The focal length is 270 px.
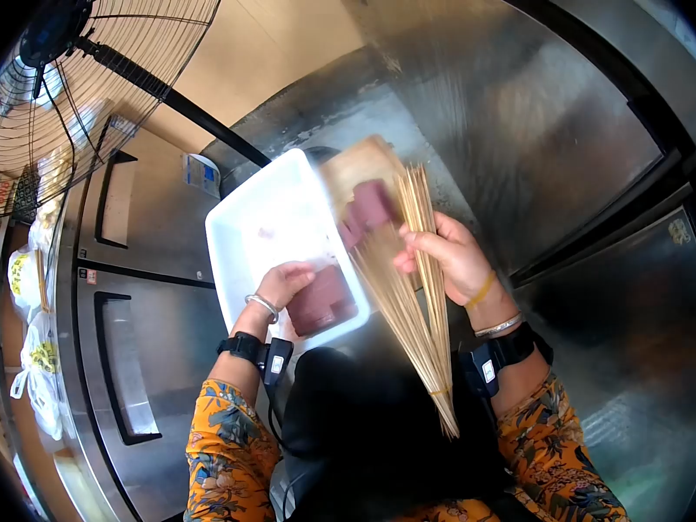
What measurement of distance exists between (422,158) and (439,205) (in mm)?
178

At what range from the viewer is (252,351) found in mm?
330

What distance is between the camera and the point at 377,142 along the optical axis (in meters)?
0.546

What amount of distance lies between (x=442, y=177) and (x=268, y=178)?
25.02 inches

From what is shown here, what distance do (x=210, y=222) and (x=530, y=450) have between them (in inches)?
26.63

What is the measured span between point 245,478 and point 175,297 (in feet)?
1.857

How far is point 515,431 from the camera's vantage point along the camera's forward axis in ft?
0.723

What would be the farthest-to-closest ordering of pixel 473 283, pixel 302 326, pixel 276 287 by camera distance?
pixel 302 326 → pixel 276 287 → pixel 473 283

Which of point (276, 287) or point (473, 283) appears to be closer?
point (473, 283)

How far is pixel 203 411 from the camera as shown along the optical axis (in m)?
0.252

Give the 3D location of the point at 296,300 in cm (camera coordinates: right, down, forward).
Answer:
(-9.4, 7.3, 48.2)

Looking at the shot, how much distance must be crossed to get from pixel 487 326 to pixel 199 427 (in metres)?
0.351

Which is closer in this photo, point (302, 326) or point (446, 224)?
point (446, 224)

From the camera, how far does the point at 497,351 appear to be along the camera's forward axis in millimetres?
236

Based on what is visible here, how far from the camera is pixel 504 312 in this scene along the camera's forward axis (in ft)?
0.786

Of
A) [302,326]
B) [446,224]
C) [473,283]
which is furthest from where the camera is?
[302,326]

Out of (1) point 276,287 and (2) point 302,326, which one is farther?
(2) point 302,326

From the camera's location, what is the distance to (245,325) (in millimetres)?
345

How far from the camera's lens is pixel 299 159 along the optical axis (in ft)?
1.574

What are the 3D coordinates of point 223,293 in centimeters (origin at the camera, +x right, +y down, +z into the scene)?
(-25.1, 6.3, 49.5)

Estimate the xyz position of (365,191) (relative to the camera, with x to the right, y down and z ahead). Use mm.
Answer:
(22, -90, 339)

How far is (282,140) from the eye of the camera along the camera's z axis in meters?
1.070

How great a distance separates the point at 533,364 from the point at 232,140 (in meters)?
0.754
